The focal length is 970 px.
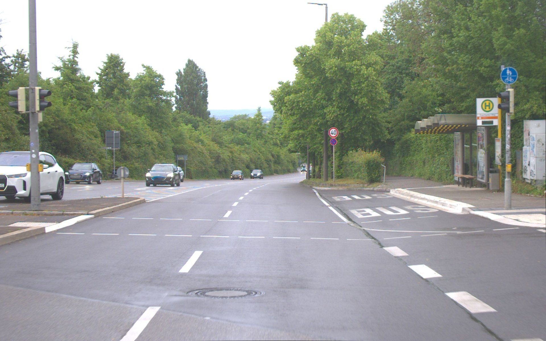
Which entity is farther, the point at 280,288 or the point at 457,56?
the point at 457,56

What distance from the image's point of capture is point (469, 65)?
3465cm

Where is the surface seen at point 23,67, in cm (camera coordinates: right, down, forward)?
(-1936, -773, 7618)

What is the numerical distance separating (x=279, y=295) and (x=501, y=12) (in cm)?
2357

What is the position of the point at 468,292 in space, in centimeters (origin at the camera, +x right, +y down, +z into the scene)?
(230, 146, 1140)

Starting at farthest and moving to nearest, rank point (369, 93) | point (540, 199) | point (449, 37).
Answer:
point (369, 93)
point (449, 37)
point (540, 199)

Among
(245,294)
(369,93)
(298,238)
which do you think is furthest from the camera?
(369,93)

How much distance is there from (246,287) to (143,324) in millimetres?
2745

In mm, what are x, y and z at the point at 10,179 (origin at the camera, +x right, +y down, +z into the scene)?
(-8282, 401, 30908)

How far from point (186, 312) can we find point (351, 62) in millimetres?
48451

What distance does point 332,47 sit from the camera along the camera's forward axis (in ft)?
193

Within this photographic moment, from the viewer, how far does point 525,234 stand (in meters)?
17.8

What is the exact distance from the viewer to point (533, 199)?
27.5 meters

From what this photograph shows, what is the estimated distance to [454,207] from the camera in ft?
88.5

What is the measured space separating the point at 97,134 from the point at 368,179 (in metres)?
35.2

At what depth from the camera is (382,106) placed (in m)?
56.8

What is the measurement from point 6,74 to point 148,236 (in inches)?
2130

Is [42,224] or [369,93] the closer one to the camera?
[42,224]

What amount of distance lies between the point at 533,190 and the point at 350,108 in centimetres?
2727

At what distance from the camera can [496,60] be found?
32.9 meters

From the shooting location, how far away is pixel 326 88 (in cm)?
5847

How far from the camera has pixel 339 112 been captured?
56617 millimetres

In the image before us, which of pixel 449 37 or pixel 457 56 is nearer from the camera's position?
pixel 457 56
